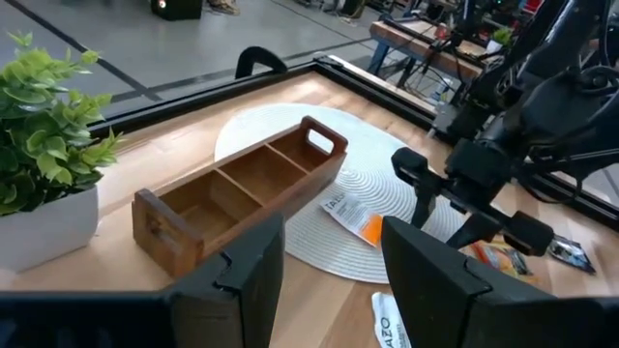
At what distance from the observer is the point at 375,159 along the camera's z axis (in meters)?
0.52

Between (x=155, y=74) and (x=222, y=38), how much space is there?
1237 mm

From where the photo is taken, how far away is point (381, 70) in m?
1.88

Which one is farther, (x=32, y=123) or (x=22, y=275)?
(x=22, y=275)

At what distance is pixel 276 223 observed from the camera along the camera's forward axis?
96 mm

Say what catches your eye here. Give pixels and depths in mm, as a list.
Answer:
- empty wooden tray [242, 188]: 301 mm

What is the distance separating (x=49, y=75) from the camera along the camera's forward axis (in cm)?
15.7

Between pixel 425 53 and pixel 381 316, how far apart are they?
160.9 centimetres

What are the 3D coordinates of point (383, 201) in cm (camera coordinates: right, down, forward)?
(10.1, 3.4, 43.8)

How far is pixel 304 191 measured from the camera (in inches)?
13.82

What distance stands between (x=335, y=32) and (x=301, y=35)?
76.3 centimetres

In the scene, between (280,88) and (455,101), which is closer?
(280,88)

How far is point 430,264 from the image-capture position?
0.241ft

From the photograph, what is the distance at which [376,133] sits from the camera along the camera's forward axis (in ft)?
1.96

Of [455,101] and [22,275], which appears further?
[455,101]

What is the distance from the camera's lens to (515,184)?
615 millimetres

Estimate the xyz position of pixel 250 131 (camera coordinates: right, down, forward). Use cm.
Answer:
(-9.2, -6.9, 47.6)

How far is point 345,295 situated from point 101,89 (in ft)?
7.42
